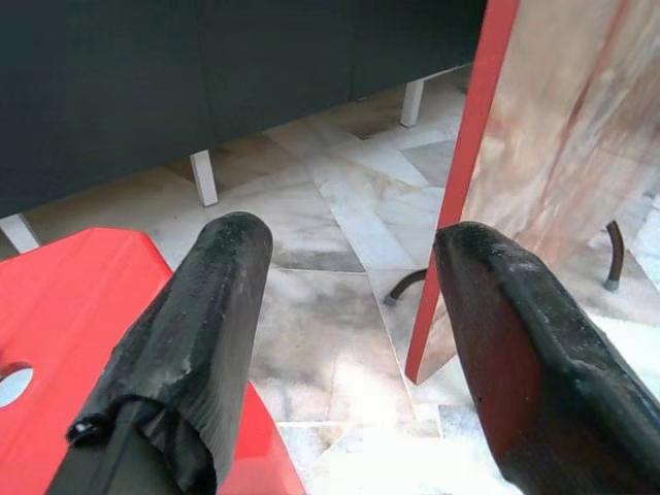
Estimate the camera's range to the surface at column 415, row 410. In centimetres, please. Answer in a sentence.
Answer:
The depth is 72.0 cm.
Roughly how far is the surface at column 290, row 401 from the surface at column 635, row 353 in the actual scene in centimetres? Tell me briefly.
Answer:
68.2 cm
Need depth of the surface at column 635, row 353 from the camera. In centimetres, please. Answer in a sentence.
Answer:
Its depth is about 82.1 cm.
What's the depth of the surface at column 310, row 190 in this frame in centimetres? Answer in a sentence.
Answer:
The camera is 112.8 cm from the surface at column 310, row 190.
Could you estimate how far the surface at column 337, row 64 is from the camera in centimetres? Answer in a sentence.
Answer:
It's 94.1 cm away.
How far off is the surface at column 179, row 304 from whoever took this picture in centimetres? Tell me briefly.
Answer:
6.3 cm.
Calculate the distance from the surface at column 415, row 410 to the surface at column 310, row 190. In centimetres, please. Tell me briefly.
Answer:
Just about 62.6 cm.
